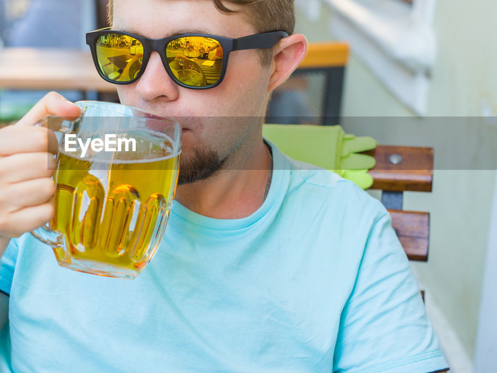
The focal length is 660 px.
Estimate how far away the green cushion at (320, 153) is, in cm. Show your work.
Edges: (263, 131), (373, 178)
Actual span ≈ 28.5 cm
Apparent span = sqrt((373 - 263)^2 + (178 - 131)^2) = 120 px
Depth = focal length * actual span / apparent span = 660 * 28.5 / 120 = 156.8 cm
